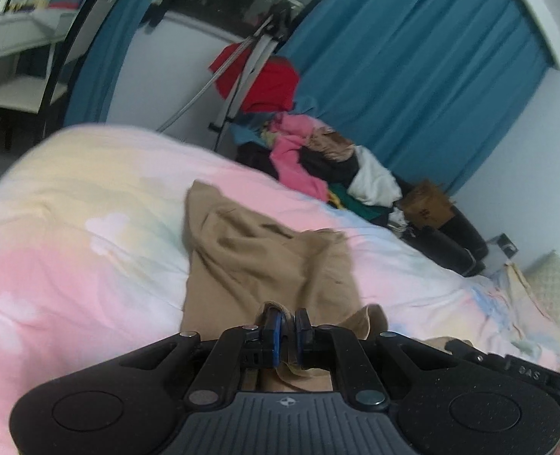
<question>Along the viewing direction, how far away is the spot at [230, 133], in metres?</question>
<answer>1.255m</answer>
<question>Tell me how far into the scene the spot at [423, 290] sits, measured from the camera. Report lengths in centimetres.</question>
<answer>59.8cm</answer>
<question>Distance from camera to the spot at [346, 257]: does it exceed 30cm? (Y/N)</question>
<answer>Y</answer>
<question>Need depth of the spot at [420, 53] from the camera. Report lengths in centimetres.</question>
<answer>122.8cm</answer>
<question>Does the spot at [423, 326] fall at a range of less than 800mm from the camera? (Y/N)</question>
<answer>Y</answer>
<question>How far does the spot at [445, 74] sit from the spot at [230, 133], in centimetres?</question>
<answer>131.4cm</answer>
